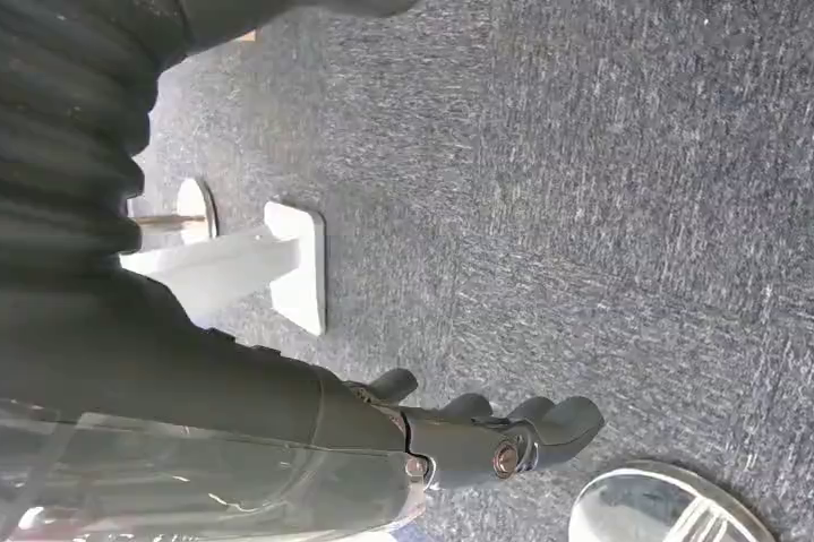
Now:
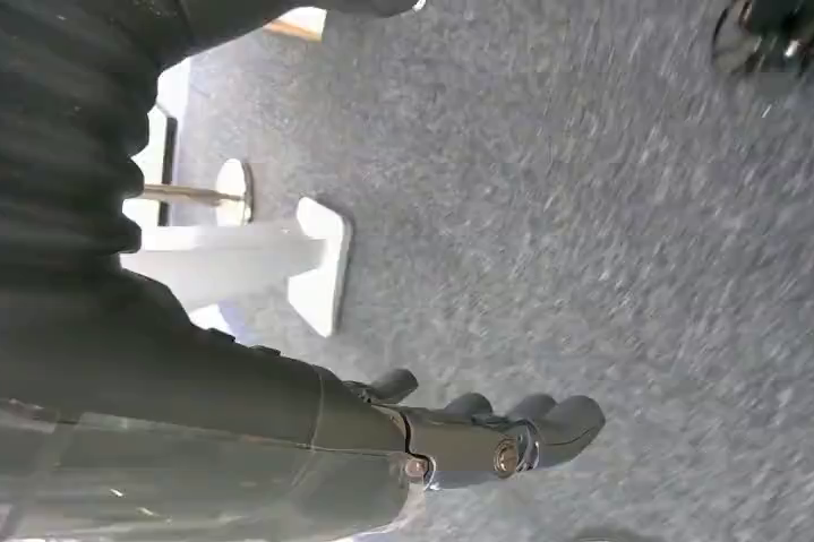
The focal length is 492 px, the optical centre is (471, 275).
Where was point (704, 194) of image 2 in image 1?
[661, 113]
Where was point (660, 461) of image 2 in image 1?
[663, 379]
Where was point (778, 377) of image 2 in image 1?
[759, 274]
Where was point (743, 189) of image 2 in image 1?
[696, 100]
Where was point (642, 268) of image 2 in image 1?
[614, 198]
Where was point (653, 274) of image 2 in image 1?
[625, 201]
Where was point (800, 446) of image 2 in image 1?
[790, 334]
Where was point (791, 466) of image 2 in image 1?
[785, 355]
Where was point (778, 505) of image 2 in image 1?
[778, 394]
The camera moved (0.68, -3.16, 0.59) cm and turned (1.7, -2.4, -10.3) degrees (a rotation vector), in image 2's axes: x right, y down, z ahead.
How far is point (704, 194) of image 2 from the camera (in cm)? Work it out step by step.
Same point in image 1: (661, 113)
Lens distortion: small
Without the rotation = (661, 113) rotated by (-1.7, 2.4, 10.3) degrees = (708, 165)
Shift in y = 165 - 194 = -29 px
Pixels from centre = 165 - 275 = -110 px
Depth = (focal length * move down - pixels from centre * move ahead) / shift = (492 * (-3.16) - (-110) * 0.59) / (-29) = (-1554.72 - (-64.9)) / (-29) = -1489.82 / (-29) = 51.4 cm
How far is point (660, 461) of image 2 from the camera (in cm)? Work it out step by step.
Same point in image 1: (663, 379)
Lens distortion: small
Without the rotation = (663, 379) rotated by (-1.7, 2.4, 10.3) degrees = (665, 432)
Shift in y = 432 - 461 = -29 px
Pixels from centre = 432 - 275 = 157 px
Depth = (focal length * move down - pixels from centre * move ahead) / shift = (492 * (-3.16) - 157 * 0.59) / (-29) = (-1554.72 - 92.63) / (-29) = -1647.35 / (-29) = 56.8 cm
